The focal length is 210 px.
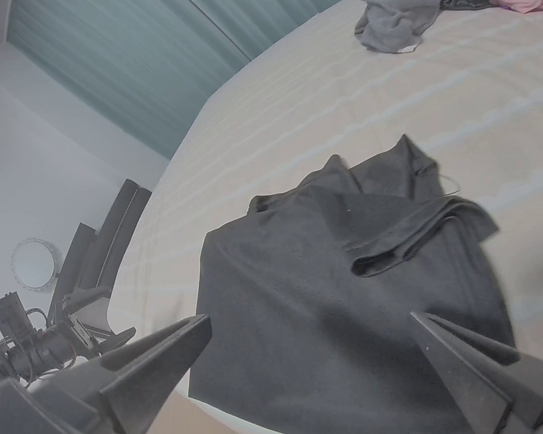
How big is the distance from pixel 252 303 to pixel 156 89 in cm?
216.0

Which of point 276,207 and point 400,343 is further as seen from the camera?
point 276,207

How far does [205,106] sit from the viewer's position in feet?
4.210

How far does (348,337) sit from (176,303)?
312mm

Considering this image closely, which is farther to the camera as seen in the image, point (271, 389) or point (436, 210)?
point (271, 389)

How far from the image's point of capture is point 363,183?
0.180 metres

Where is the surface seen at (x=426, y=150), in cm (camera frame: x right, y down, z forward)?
(14.0, -6.0, 15.9)

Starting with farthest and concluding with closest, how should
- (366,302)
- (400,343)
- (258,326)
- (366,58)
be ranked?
(366,58) → (258,326) → (366,302) → (400,343)

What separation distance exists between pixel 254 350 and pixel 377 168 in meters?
0.194

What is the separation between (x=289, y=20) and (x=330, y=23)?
779mm

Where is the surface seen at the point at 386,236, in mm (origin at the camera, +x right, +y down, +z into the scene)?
(78, 14, 133)

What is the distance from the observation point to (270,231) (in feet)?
0.719

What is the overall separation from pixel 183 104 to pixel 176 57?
43.9 centimetres

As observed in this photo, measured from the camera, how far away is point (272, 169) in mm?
321

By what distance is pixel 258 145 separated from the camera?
0.395 m

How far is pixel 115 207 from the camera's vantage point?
197.9cm

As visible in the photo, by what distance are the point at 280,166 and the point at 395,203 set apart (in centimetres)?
19.4

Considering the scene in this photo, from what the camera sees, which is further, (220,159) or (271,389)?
(220,159)

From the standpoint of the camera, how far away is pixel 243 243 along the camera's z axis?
0.777 feet

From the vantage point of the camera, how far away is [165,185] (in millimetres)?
842

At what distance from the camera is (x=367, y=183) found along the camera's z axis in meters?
0.176

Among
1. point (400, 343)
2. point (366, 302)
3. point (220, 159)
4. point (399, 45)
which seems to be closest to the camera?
point (400, 343)

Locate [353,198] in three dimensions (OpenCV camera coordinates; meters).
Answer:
(0.069, -0.016, 0.173)
